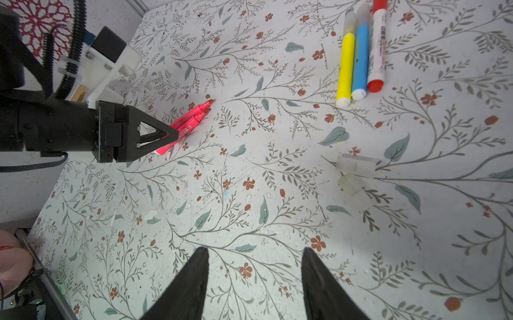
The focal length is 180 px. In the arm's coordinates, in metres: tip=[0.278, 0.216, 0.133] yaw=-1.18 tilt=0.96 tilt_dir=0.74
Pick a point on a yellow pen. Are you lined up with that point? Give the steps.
Yellow pen: at (345, 69)
Where the gripper would land if lowered vertically: (301, 248)
Offset right in the picture ≈ 0.079 m
Offset up in the picture ≈ 0.188 m
Picture right, in the arm's axes = (cos(yaw), sin(yaw)) = (cos(-1.18), sin(-1.18)) = (0.381, -0.925)
Picture up, in the arm's axes = (-sin(yaw), cos(yaw)) = (0.925, 0.381)
Move = offset right × picture right + offset up × picture up = 0.079 × (0.381, -0.925) + 0.188 × (0.925, 0.381) = (0.204, -0.001) m
New position = tip + move = (0.278, 0.216) + (0.204, -0.001) = (0.482, 0.215) m
Distance to move = √(0.204² + (-0.001)²) = 0.204 m
Lined up (within 0.02 m)? 0.204 ≥ 0.02, so no
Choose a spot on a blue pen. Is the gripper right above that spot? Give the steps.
Blue pen: at (361, 60)
Where the gripper would land if lowered vertically: (301, 248)
Offset right in the picture ≈ 0.096 m
Offset up in the picture ≈ 0.192 m
Picture right, in the arm's axes = (cos(yaw), sin(yaw)) = (cos(-1.18), sin(-1.18)) = (0.381, -0.925)
Picture up, in the arm's axes = (-sin(yaw), cos(yaw)) = (0.925, 0.381)
Move = offset right × picture right + offset up × picture up = 0.096 × (0.381, -0.925) + 0.192 × (0.925, 0.381) = (0.214, -0.016) m
New position = tip + move = (0.278, 0.216) + (0.214, -0.016) = (0.492, 0.200) m
Distance to move = √(0.214² + (-0.016)²) = 0.215 m
Lined up (within 0.02 m)? 0.215 ≥ 0.02, so no
